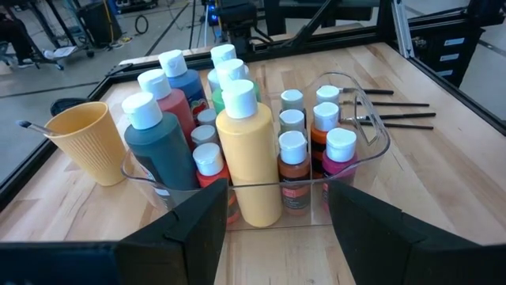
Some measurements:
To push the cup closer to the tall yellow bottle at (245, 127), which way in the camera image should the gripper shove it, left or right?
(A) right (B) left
A

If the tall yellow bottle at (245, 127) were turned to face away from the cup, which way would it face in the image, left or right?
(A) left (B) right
B

